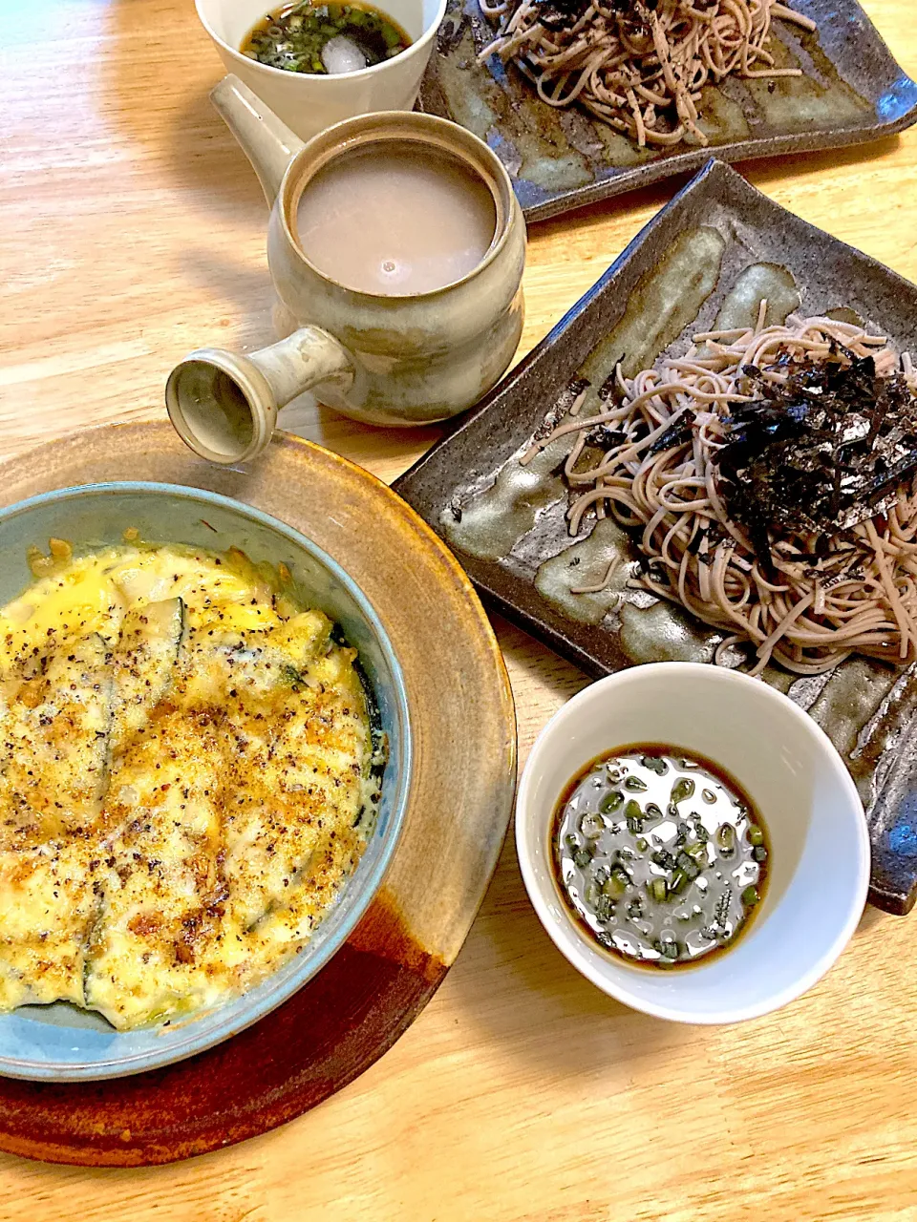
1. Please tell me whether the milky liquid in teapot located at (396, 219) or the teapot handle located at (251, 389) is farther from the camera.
The milky liquid in teapot
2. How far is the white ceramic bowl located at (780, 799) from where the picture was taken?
Around 38 centimetres
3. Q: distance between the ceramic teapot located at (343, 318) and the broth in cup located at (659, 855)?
Around 18 centimetres
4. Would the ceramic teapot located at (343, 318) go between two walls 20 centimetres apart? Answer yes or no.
Yes
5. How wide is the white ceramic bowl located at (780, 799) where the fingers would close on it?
Around 10 centimetres
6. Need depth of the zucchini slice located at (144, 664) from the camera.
Around 39 centimetres
